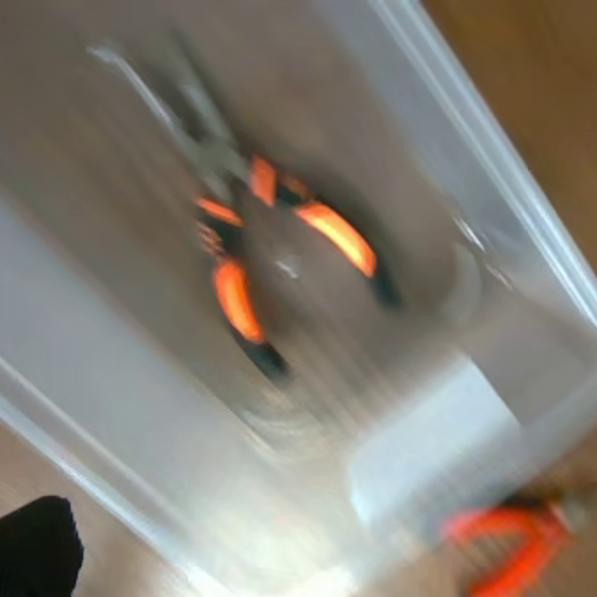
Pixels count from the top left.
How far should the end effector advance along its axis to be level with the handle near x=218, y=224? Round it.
0.20 metres

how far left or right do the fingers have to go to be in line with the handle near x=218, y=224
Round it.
0.07 metres left

